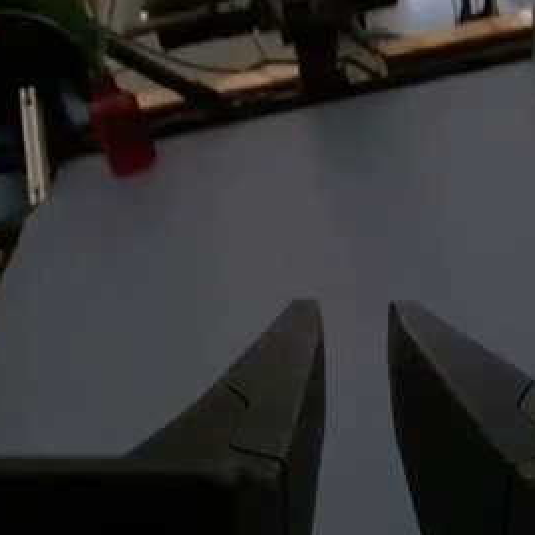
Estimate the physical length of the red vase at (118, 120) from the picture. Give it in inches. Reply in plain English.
I'd say 4.8 in.
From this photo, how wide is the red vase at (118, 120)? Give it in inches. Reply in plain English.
2.4 in, roughly.
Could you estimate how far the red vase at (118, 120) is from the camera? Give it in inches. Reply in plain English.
30.1 in, roughly.
